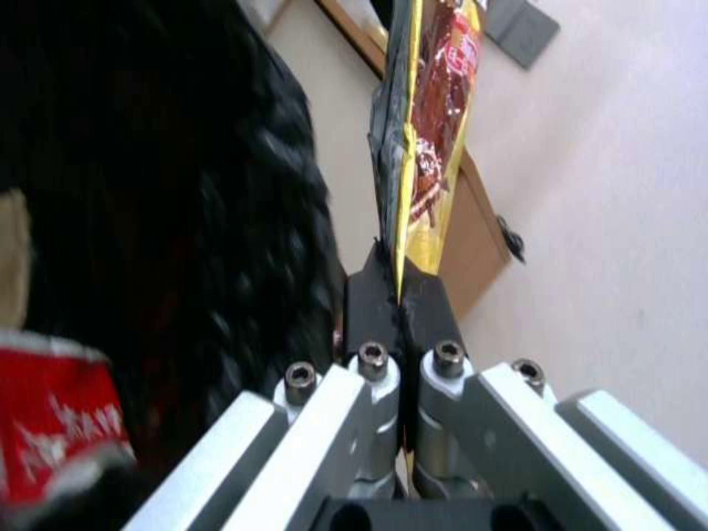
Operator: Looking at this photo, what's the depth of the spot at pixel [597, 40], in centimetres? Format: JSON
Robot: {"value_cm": 70.2}
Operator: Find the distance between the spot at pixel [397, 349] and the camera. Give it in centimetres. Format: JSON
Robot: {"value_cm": 10.3}
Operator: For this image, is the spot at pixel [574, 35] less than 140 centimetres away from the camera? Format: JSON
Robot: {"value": true}
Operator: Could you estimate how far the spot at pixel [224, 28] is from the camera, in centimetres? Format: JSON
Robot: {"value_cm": 19.9}
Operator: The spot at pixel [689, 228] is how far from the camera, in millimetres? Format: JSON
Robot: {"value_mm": 580}
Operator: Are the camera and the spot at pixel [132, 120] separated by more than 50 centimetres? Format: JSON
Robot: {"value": false}
